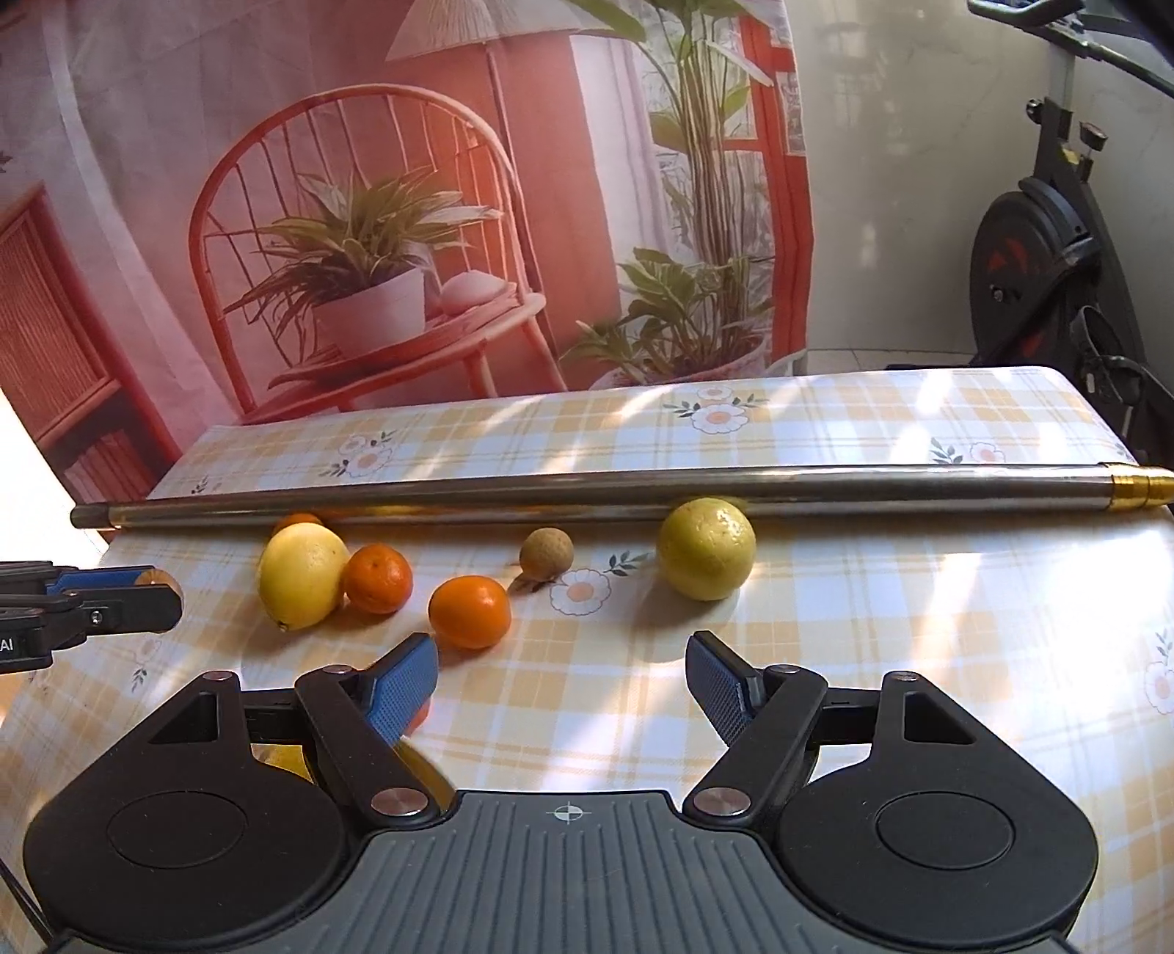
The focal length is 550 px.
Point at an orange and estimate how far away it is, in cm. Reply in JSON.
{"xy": [469, 611], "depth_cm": 24.8}
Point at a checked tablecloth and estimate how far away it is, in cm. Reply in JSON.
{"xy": [918, 645], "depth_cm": 20.5}
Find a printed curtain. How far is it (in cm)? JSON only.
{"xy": [367, 183], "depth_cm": 51.2}
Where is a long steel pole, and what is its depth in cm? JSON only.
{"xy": [602, 493], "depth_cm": 29.1}
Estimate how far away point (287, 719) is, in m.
0.079
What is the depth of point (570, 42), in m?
0.483
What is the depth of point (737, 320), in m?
0.819
